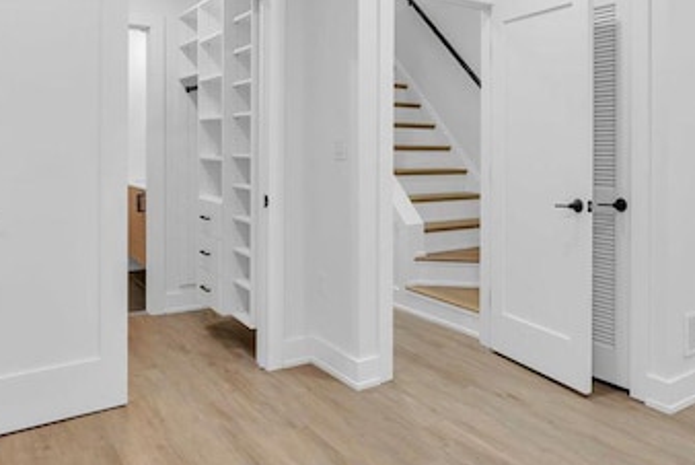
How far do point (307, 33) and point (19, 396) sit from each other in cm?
218

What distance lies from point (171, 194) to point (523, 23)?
106 inches

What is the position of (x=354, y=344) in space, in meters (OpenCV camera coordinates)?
(0.05, 0.55, 3.36)

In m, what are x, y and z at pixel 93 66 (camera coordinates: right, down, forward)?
(-1.11, -0.74, 2.90)

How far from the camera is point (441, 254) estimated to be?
15.9 ft

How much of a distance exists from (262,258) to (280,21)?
4.19 feet

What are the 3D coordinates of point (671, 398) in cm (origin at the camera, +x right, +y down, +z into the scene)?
(149, 75, 298)

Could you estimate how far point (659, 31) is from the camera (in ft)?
9.35

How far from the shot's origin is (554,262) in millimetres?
3316

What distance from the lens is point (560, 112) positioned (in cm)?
317

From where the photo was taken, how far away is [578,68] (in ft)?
9.93

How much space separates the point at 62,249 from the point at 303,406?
4.17 feet

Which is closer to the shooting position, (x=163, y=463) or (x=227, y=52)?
(x=163, y=463)

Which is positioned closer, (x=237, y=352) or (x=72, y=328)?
(x=72, y=328)

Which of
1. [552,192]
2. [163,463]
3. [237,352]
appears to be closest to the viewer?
[163,463]

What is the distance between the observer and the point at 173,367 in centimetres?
366

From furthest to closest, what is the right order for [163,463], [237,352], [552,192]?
[237,352] → [552,192] → [163,463]

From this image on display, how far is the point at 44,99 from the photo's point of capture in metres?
2.81

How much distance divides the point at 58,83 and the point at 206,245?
1909 millimetres

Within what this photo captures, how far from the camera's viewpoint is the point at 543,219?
336cm

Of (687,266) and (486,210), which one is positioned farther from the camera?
(486,210)

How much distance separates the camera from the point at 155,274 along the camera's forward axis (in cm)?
473

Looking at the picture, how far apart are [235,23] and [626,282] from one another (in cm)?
275
